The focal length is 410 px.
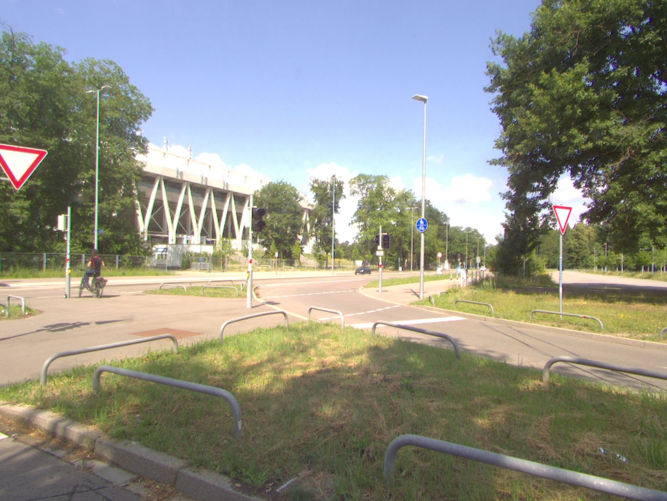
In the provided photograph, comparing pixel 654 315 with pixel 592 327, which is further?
pixel 654 315

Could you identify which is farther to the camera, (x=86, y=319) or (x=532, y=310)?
(x=532, y=310)

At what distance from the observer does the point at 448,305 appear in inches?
583

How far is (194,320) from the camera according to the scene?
10.2 metres

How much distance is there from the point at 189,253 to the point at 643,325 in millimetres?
60027

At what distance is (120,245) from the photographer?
46078mm

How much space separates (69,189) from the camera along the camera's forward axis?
43737 mm

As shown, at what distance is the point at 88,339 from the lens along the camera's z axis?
7625 mm

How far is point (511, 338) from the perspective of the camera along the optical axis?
872 cm

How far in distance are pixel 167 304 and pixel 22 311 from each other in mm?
3790

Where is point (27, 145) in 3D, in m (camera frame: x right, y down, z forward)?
(-5.67, -1.86, 7.68)

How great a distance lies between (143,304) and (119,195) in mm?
36041

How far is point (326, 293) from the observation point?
70.6ft

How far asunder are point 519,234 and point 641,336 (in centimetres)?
2379

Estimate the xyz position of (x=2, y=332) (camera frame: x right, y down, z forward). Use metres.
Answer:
(-6.61, 1.57, 8.21)

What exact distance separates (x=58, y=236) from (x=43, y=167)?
41736 millimetres

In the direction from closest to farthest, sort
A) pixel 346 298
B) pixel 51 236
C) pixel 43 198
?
pixel 346 298
pixel 43 198
pixel 51 236

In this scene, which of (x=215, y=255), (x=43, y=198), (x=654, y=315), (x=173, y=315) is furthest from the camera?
(x=215, y=255)

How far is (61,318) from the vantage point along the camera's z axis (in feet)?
33.1

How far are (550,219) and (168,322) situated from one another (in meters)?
15.4

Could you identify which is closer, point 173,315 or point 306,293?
point 173,315

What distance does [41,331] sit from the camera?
827cm

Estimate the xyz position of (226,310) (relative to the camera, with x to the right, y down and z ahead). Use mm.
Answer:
(-3169, 1732, 12188)
